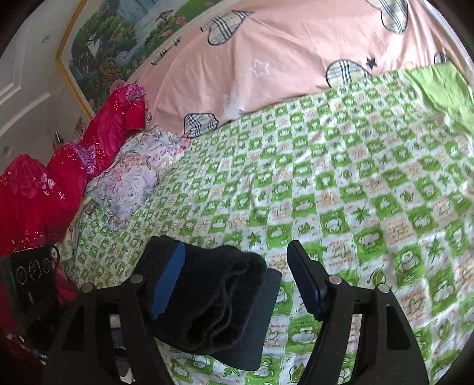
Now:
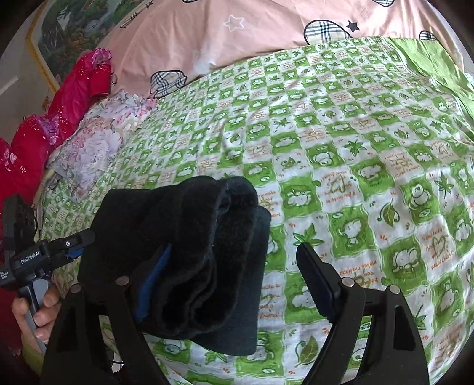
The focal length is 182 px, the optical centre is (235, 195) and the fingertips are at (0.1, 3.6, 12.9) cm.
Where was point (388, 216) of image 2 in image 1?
[376, 280]
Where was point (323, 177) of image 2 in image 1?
[329, 244]
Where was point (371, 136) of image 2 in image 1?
[378, 201]
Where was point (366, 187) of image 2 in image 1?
[362, 255]
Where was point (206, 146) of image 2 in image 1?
[237, 201]
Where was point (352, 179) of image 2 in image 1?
[352, 247]
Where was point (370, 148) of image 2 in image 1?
[375, 215]
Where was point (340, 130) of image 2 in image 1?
[352, 193]
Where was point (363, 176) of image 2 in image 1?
[362, 243]
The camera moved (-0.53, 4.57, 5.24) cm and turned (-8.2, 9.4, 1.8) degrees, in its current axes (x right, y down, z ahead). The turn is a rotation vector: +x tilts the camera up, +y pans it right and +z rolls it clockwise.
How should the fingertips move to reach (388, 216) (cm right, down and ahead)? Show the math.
Match in image 1: (376, 280)
Lens distortion: too large to triangulate
Estimated depth ≈ 11.5 cm
Right of the camera ≈ 13.3 cm
Down from the camera ≈ 1.9 cm
From the fingertips = (right, down, depth) − fingertips = (13.3, 1.9, 11.5) − (0.1, 3.6, 12.9) = (13.2, -1.7, -1.4) cm
Would closing now pinch that exact spot? no
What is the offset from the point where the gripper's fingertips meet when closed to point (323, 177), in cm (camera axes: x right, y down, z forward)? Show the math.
Match in image 1: (329, 244)
Lens distortion: too large to triangulate
Estimated depth ≈ 16.9 cm
Right of the camera ≈ 9.0 cm
Down from the camera ≈ -1.8 cm
From the fingertips = (right, down, depth) − fingertips = (9.0, -1.8, 16.9) − (0.1, 3.6, 12.9) = (8.9, -5.4, 4.0) cm
Would closing now pinch that exact spot? no
